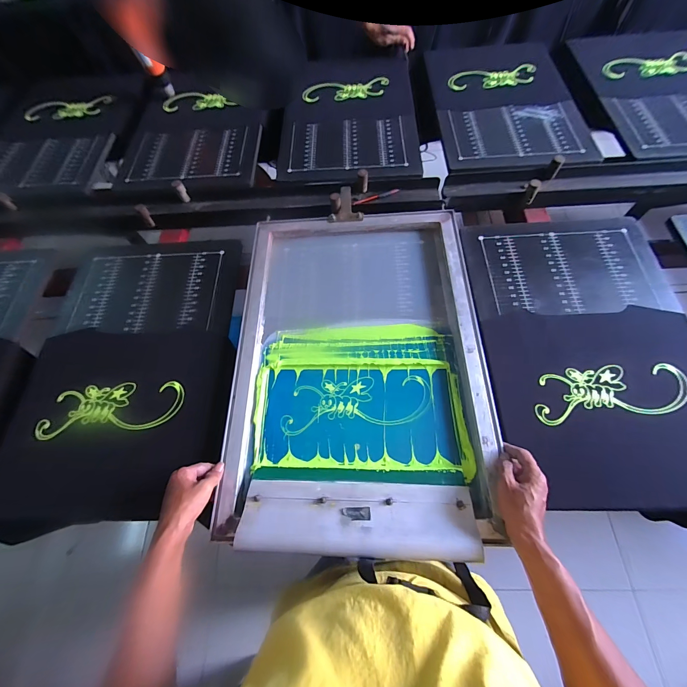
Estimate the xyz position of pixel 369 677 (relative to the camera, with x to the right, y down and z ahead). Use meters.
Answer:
(0.020, 0.260, 0.240)

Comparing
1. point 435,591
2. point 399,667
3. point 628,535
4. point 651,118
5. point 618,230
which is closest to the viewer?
point 399,667

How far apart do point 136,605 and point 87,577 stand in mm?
1298

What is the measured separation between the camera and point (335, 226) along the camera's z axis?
72.3 cm

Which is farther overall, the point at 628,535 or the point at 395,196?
the point at 628,535

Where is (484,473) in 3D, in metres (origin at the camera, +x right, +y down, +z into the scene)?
(0.224, 0.206, 0.490)

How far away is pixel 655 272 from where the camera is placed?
65.8 centimetres

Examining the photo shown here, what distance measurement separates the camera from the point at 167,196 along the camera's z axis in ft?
2.587

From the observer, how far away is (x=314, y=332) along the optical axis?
2.084ft

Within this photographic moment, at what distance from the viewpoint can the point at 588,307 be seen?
64.2 centimetres

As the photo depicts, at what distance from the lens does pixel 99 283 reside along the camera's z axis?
0.716 meters

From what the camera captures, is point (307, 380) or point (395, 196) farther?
point (395, 196)

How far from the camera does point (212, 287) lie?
0.707 m

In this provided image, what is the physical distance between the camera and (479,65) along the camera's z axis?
96.1 cm

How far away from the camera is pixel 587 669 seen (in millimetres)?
318

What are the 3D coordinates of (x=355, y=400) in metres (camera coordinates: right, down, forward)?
(0.022, 0.107, 0.576)

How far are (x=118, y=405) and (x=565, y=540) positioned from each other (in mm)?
1545

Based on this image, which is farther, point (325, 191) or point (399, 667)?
point (325, 191)

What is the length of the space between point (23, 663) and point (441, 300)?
182.6cm

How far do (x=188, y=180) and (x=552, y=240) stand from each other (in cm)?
91.6

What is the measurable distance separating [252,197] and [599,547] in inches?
63.52

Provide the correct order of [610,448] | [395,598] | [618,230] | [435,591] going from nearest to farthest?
1. [395,598]
2. [435,591]
3. [610,448]
4. [618,230]

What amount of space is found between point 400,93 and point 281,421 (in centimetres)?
102.4
